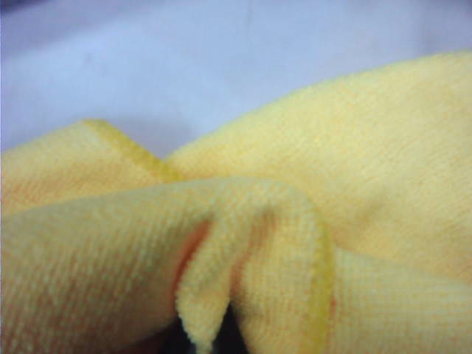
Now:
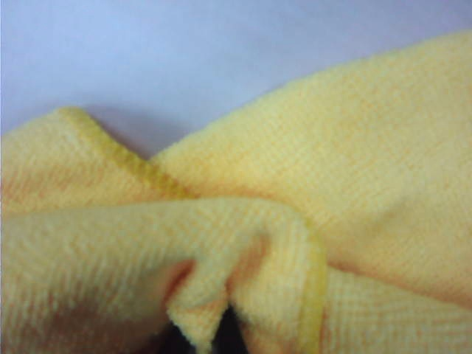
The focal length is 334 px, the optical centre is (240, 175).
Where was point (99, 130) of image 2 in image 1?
moved
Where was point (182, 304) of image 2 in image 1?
moved
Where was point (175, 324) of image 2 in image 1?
moved
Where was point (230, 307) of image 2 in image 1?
moved
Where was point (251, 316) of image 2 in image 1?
moved
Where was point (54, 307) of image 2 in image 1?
moved
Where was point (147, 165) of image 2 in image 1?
moved
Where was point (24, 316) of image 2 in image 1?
moved
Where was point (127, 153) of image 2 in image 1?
moved
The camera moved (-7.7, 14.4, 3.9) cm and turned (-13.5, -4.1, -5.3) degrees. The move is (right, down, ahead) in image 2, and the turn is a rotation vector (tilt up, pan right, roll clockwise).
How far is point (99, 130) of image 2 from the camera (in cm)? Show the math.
Same point in image 1: it moved, so can't triangulate
Depth by eye ≈ 9.4 cm
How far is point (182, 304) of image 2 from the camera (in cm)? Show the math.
Same point in image 1: it moved, so can't triangulate
Depth by eye ≈ 7.8 cm
